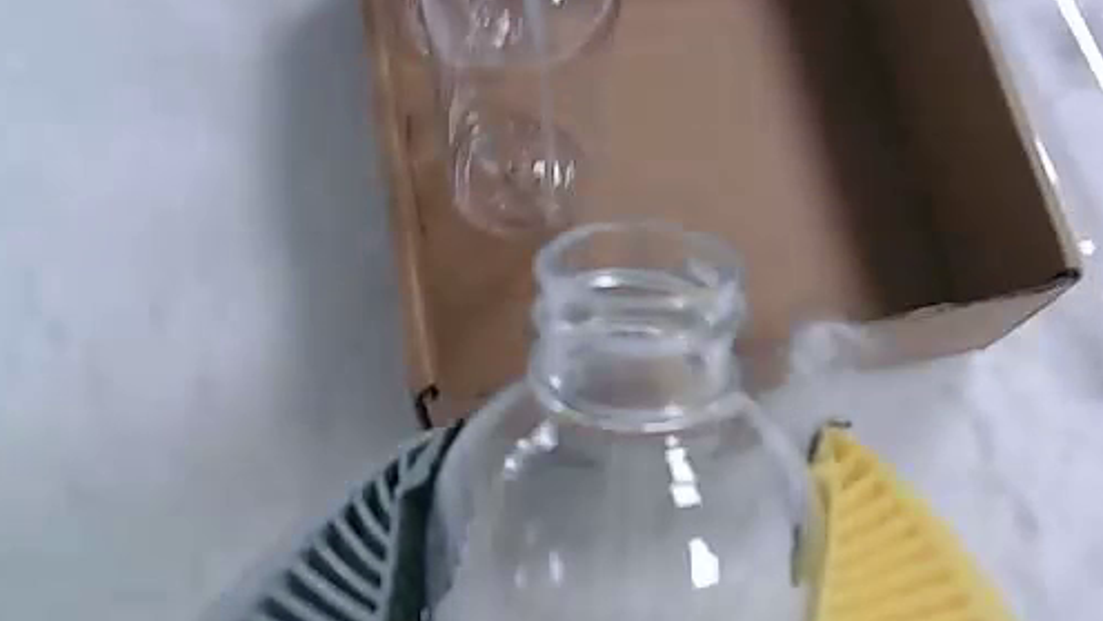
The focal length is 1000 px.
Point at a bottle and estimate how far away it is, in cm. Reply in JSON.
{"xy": [628, 541], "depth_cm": 10.8}
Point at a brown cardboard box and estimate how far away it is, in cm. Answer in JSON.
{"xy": [810, 107], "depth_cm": 32.0}
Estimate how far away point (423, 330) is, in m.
0.232
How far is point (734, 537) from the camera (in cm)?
11.0
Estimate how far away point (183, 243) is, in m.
0.286
